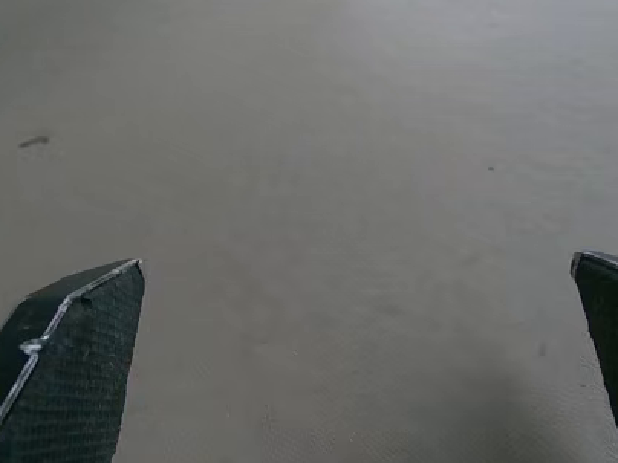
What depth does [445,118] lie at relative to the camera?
0.531 ft

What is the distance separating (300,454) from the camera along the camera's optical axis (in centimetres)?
10.6

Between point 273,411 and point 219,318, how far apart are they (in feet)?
0.081

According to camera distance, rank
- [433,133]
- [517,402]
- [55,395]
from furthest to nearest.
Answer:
[433,133] > [517,402] > [55,395]

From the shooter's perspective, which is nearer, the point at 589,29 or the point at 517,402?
the point at 517,402

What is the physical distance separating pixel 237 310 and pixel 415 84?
8.7cm

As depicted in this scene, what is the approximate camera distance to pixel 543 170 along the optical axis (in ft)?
0.472

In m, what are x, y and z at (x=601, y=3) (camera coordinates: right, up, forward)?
(0.093, 0.073, 0.189)

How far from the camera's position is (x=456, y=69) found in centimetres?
17.5

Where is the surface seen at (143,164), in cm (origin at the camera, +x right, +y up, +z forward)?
(-4.6, 1.9, 16.5)

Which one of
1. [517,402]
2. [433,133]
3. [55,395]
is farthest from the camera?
[433,133]

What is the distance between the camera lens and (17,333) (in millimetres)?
70

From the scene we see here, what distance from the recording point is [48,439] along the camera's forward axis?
0.068m

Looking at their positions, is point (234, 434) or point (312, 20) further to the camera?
point (312, 20)

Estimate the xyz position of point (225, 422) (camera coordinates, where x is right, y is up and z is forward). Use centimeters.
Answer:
(-1.5, -3.5, 11.1)

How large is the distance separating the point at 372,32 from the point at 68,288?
0.145 metres

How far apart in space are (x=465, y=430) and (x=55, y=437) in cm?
6.7

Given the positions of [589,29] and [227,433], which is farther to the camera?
[589,29]

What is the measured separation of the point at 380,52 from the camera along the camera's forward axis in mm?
187

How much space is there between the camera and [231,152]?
0.164m

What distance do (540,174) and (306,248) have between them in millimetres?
58

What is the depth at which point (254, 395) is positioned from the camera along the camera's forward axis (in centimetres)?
11.5

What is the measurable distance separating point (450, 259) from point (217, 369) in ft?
0.177
